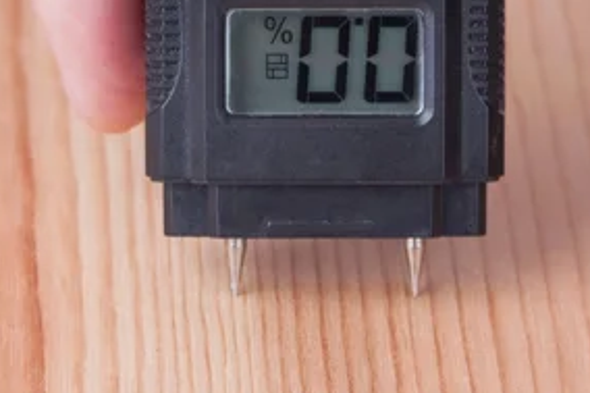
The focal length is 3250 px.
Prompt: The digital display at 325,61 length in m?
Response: 0.023 meters

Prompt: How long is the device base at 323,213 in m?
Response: 0.037 meters

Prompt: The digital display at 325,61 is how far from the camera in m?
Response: 0.376 meters

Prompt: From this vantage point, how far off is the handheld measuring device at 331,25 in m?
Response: 0.375 meters

